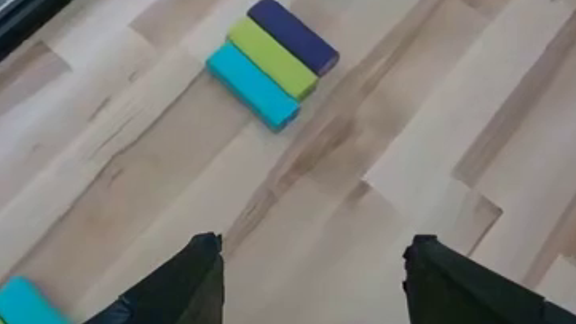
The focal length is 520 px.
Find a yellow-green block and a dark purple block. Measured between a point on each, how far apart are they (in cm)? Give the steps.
Yellow-green block: at (259, 47), depth ~ 38.5 cm
Dark purple block: at (294, 35), depth ~ 38.8 cm
Difference across the image ~ 2.8 cm
Depth difference = 38.8 - 38.5 = 0.3 cm
Total distance = sqrt(difference across the image**2 + depth difference**2) = sqrt(2.8**2 + 0.3**2) = 2.8 cm
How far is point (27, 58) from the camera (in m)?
0.40
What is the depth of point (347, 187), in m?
0.36
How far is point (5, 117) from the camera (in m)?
0.39
